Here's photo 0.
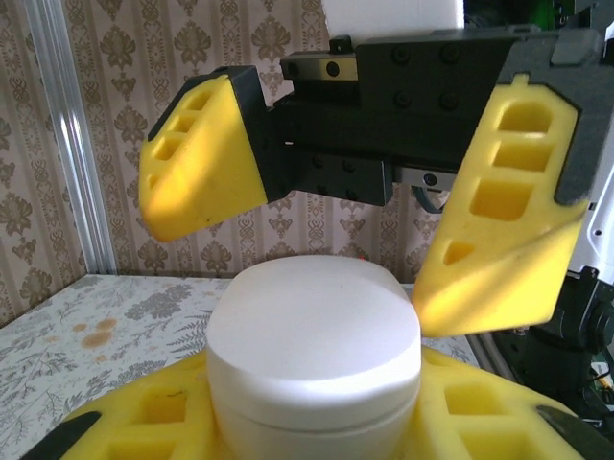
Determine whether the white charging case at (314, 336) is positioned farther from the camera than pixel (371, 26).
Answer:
no
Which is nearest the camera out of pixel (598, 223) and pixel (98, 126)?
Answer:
pixel (598, 223)
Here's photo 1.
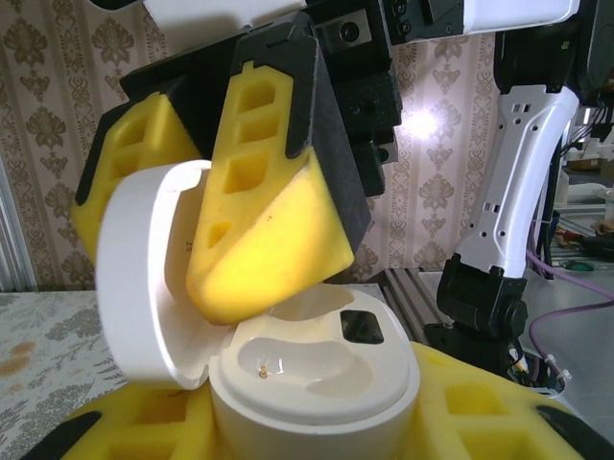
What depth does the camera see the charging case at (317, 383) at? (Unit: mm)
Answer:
65mm
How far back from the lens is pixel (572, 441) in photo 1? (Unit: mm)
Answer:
53mm
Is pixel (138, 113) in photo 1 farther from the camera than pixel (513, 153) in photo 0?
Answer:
yes
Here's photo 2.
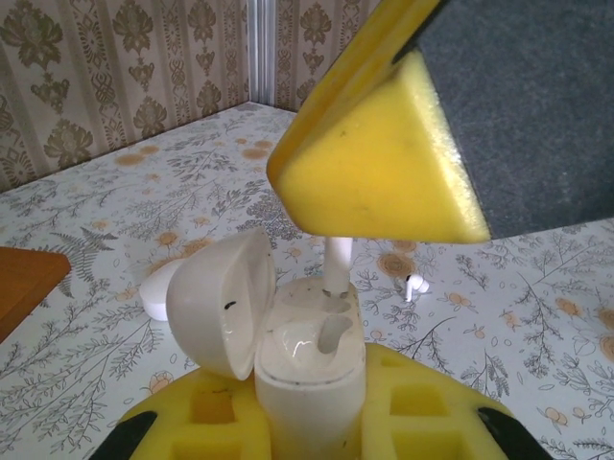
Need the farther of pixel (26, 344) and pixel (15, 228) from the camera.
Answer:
pixel (15, 228)
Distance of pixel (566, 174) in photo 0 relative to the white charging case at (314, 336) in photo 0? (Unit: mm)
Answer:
59mm
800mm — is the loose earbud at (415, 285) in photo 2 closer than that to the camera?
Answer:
yes
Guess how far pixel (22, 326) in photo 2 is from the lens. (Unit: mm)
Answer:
290mm
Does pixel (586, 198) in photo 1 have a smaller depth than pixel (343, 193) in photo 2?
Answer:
no
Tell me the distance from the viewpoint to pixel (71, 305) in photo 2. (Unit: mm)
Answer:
309mm
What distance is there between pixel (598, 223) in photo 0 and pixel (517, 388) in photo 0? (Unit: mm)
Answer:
370mm
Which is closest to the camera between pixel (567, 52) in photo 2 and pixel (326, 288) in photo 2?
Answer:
pixel (567, 52) in photo 2
